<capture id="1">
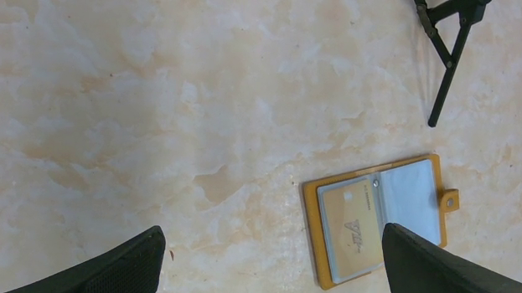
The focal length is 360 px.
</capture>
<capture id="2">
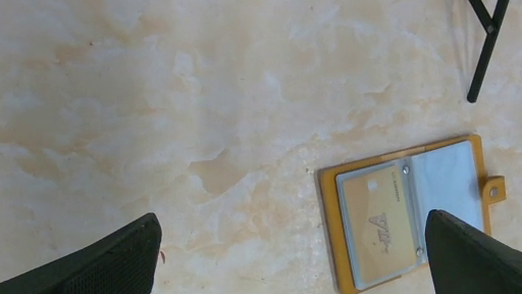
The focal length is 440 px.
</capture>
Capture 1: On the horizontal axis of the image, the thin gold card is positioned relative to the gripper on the right.
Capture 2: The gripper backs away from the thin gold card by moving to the left.
